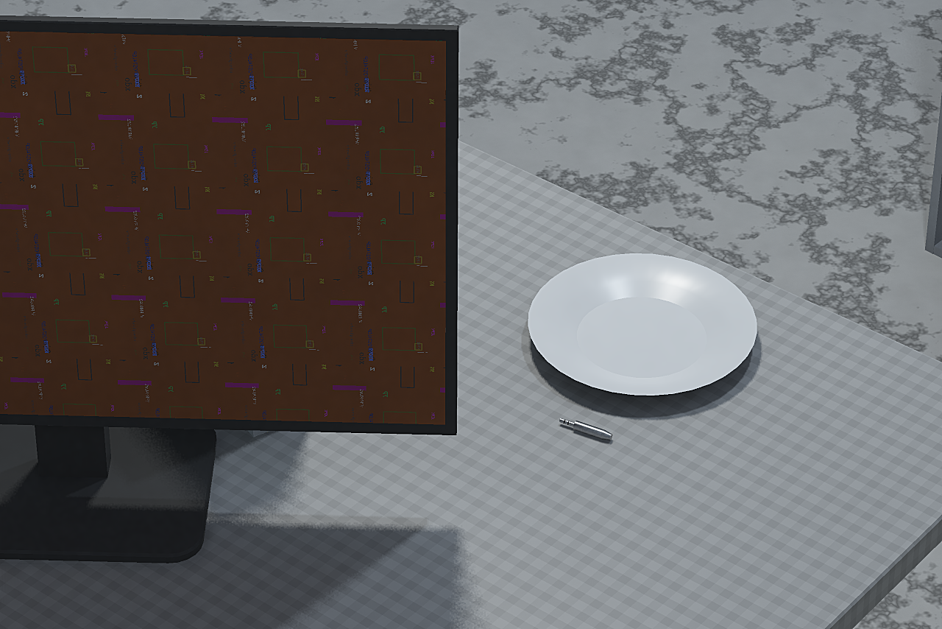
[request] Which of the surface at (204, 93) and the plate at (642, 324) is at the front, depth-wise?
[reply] The surface at (204, 93).
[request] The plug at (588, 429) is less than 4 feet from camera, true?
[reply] No.
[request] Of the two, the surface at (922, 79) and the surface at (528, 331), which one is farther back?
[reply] The surface at (922, 79).
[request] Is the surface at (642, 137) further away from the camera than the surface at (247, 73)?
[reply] Yes.
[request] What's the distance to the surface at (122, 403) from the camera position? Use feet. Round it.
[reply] 9 feet.
